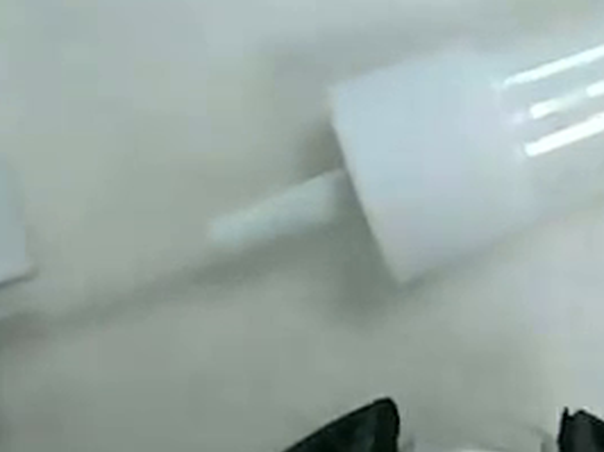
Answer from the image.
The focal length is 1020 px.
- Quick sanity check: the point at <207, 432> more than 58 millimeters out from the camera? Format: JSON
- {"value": true}
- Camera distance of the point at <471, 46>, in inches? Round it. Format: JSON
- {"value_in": 5}
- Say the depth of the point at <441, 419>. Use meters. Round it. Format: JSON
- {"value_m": 0.14}
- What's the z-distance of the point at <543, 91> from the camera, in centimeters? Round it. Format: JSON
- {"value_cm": 13}
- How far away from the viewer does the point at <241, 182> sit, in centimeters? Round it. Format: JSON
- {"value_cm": 14}
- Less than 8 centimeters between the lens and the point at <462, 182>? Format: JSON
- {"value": false}
